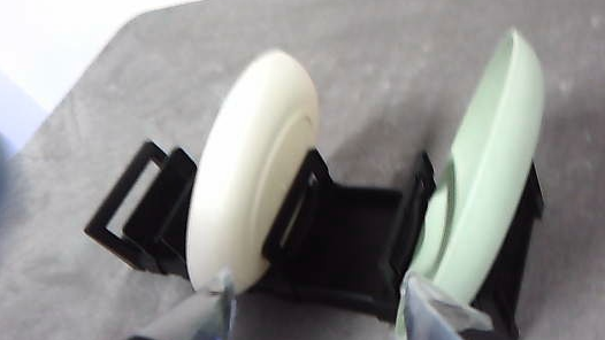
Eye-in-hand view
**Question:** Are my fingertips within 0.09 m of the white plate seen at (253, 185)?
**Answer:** No.

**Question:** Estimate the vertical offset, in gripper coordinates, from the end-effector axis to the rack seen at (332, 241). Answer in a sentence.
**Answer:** You'd move 0.140 m down.

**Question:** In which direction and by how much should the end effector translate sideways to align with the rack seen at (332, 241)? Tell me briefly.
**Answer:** Estimate: 0.013 m to the right.

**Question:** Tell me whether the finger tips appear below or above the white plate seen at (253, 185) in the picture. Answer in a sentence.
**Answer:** In the picture, the finger tips are below the white plate seen at (253, 185).

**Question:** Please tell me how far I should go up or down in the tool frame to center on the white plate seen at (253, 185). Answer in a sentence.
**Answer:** It's 0.049 m down in the gripper's frame.

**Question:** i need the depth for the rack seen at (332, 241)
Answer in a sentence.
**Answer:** It's 0.463 m away.

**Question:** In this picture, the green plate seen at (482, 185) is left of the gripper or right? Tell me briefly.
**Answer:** Should be right.

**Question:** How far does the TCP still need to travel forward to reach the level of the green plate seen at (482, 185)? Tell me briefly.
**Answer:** About 0.100 m along the axis.

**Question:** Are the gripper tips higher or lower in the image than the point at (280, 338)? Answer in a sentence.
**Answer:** In the image, the gripper tips appear higher than the point at (280, 338).

